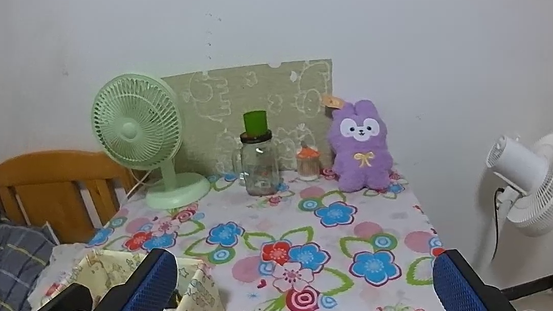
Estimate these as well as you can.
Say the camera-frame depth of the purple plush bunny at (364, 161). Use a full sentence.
The range from the camera to the purple plush bunny at (364, 161) is 68.3 centimeters.
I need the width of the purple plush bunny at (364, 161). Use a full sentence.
The width across the purple plush bunny at (364, 161) works out to 11.9 centimeters.
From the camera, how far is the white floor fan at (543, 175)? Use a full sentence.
The camera sees the white floor fan at (543, 175) at a depth of 62.0 centimeters.
